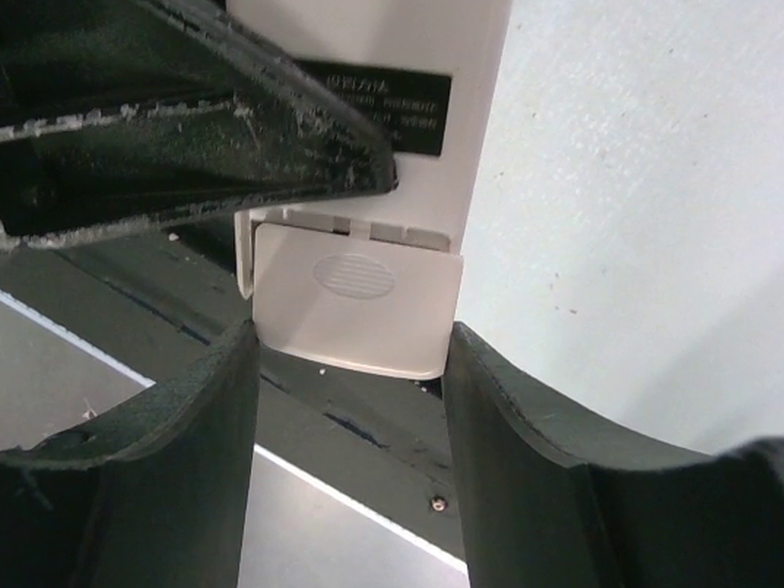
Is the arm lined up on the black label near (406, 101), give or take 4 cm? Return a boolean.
false

